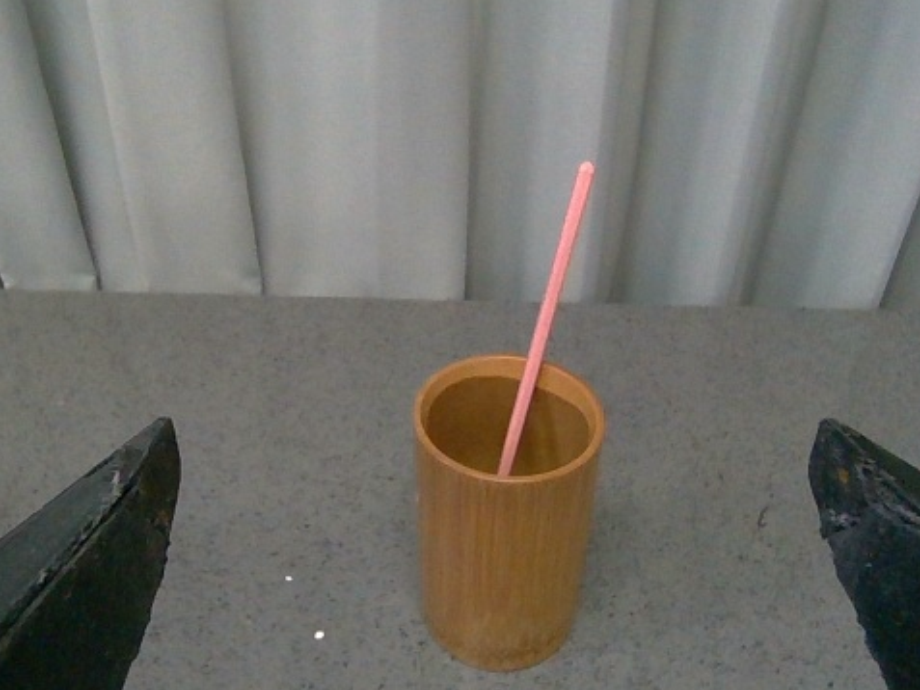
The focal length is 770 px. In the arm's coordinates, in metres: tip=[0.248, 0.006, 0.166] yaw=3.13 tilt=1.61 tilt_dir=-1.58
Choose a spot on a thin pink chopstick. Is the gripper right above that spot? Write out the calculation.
Thin pink chopstick: at (585, 170)
Going straight down, the gripper lands: below the picture
Gap right in the picture ≈ 0.064 m
Gap up in the picture ≈ 0.251 m
Picture right, in the arm's axes = (cos(yaw), sin(yaw)) = (cos(3.13), sin(3.13)) = (-1.000, 0.012)
Picture up, in the arm's axes = (-sin(yaw), cos(yaw)) = (-0.012, -1.000)
Move = gap right * picture right + gap up * picture up = 0.064 * (-1.000, 0.012) + 0.251 * (-0.012, -1.000) = (-0.067, -0.250) m
Target = tip + move = (0.248, 0.006) + (-0.067, -0.250) = (0.181, -0.244) m
Distance to move = sqrt((-0.067)^2 + (-0.250)^2) = 0.259 m
Lined up (within 0.02 m)? 0.259 >= 0.02, so no
